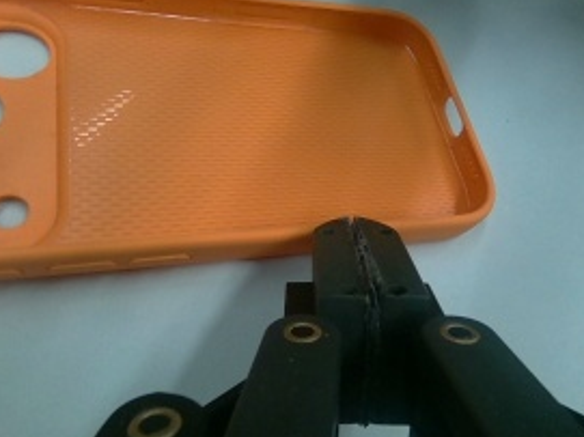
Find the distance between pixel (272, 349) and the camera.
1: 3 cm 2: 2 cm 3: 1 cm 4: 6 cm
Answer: 4
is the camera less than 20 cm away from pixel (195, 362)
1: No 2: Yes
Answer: 2
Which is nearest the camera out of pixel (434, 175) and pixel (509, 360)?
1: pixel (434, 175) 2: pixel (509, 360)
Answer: 2
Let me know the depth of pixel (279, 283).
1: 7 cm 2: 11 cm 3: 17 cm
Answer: 2
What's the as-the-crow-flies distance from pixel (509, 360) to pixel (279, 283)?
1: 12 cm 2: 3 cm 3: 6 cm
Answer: 3
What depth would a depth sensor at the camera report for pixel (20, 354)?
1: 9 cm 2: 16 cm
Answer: 1
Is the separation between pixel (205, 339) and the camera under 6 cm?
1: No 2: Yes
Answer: 1
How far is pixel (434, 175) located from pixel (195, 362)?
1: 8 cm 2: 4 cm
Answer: 1
